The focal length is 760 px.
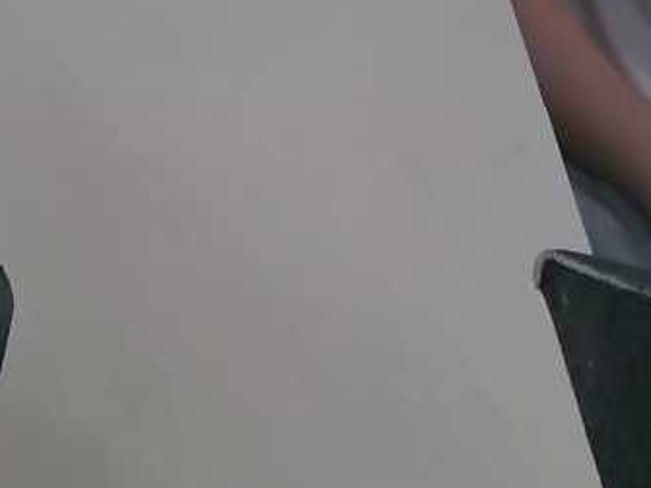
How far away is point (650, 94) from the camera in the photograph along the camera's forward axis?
1.825ft

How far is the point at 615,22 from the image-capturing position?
1.822 ft

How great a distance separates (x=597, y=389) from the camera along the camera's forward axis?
0.093m

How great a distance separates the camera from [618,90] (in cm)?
52.8

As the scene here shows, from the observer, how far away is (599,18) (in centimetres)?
56.0

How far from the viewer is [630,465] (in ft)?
0.287
